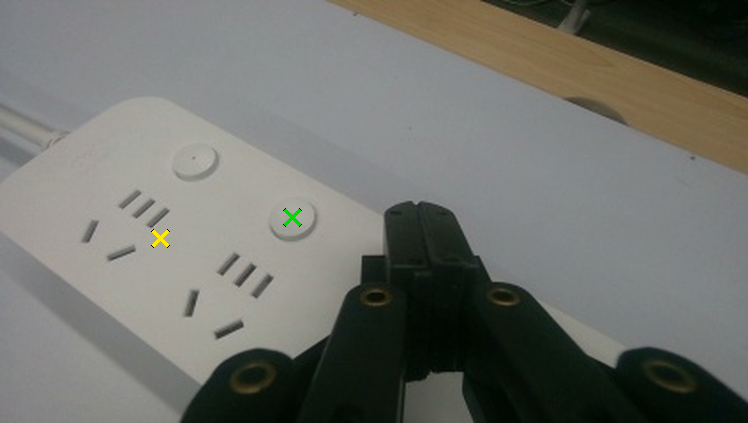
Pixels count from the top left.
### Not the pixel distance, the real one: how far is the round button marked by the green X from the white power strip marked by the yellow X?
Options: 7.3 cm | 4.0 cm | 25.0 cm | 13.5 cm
4.0 cm

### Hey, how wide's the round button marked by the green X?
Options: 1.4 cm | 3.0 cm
1.4 cm

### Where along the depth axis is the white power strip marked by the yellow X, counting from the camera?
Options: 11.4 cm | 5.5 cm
11.4 cm

